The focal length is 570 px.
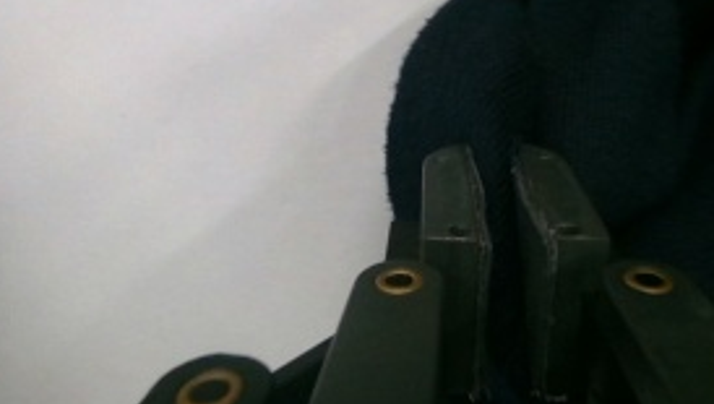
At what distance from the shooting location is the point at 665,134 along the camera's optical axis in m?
0.129

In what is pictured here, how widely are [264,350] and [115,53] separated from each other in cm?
12.3

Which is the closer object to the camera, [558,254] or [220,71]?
[558,254]

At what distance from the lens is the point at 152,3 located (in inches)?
8.73

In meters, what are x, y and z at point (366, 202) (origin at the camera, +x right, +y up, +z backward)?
(0.004, 0.000, -0.184)

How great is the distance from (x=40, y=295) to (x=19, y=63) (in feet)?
0.293

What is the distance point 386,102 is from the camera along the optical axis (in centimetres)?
19.5

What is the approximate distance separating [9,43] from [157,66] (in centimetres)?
5.9

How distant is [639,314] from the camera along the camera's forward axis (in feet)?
0.205

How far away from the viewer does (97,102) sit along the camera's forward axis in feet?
0.687

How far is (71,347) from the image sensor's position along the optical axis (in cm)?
18.1

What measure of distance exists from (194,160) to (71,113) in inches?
1.97

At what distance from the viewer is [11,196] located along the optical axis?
7.92 inches

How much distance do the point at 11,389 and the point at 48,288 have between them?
0.029m

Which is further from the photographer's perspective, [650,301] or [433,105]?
[433,105]

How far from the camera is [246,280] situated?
18.1cm

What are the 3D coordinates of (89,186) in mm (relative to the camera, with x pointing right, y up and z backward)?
(-87, 6, -199)

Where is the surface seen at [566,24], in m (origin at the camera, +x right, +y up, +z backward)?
(0.054, 0.046, -0.137)

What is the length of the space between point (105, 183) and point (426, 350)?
166 millimetres

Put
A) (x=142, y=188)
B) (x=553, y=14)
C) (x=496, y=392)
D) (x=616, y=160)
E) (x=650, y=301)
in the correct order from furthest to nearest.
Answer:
(x=142, y=188), (x=553, y=14), (x=616, y=160), (x=496, y=392), (x=650, y=301)

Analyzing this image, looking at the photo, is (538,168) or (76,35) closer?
(538,168)

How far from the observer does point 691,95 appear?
0.486ft

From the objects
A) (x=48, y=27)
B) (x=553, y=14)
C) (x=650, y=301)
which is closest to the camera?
(x=650, y=301)
